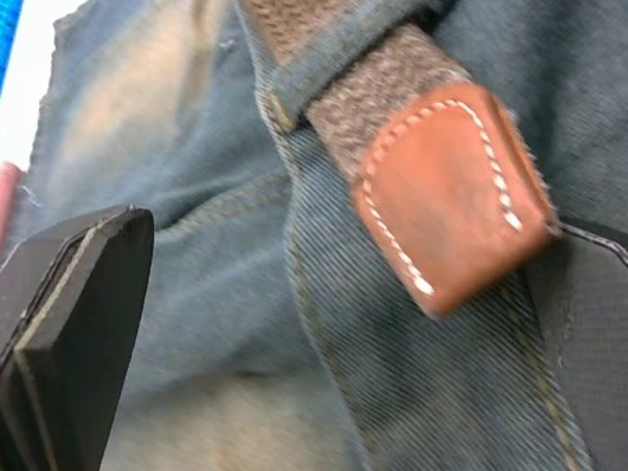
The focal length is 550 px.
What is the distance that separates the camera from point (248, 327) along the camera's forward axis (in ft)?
0.43

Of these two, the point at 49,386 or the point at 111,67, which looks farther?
the point at 111,67

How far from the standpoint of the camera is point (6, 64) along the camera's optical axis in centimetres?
48.7

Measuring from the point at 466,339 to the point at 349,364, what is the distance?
0.02 meters

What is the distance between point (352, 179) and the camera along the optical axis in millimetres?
106

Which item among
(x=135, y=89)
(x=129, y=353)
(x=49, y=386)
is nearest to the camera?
(x=49, y=386)

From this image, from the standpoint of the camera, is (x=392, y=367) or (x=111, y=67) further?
(x=111, y=67)

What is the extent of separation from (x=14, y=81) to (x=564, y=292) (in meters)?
0.51

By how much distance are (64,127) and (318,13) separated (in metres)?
0.24

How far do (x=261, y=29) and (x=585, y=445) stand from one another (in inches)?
4.50

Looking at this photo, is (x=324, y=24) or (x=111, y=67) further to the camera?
(x=111, y=67)

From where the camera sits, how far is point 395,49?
0.368 feet

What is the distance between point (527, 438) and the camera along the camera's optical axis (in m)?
0.10

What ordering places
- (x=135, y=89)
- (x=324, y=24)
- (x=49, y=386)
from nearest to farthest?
(x=49, y=386) < (x=324, y=24) < (x=135, y=89)

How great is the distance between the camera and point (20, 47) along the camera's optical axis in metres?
0.49

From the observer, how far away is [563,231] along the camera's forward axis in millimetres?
87

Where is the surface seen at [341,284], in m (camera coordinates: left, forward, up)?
(-0.005, 0.111, -0.010)

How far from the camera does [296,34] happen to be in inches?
5.15

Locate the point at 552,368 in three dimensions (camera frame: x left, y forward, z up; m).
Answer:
(-0.037, 0.087, -0.021)

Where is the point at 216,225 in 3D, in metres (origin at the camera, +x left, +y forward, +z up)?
(0.027, 0.150, 0.003)

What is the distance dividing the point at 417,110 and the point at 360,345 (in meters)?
0.05

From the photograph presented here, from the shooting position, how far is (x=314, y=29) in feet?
0.42
